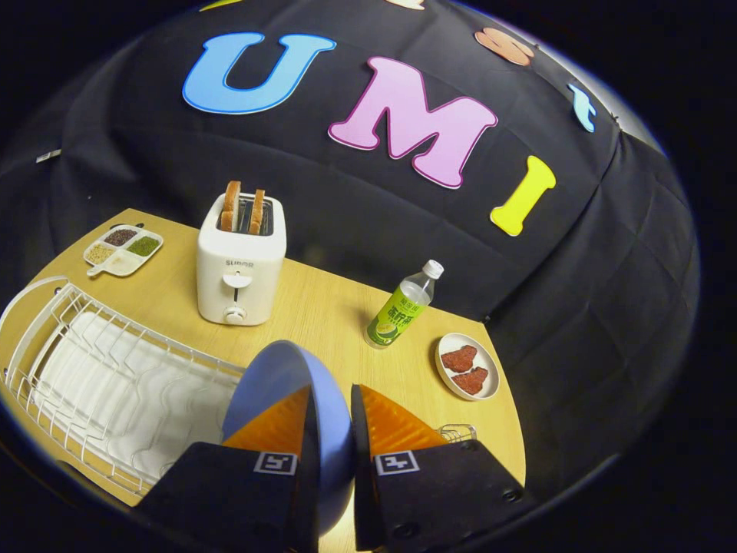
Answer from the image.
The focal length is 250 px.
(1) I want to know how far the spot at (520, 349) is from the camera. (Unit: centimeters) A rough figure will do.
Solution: 84
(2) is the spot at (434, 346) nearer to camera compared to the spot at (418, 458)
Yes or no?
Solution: No
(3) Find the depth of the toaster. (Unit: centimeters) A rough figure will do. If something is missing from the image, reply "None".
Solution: 29
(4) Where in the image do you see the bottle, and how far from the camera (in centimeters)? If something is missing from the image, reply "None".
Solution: (401, 307), 41cm
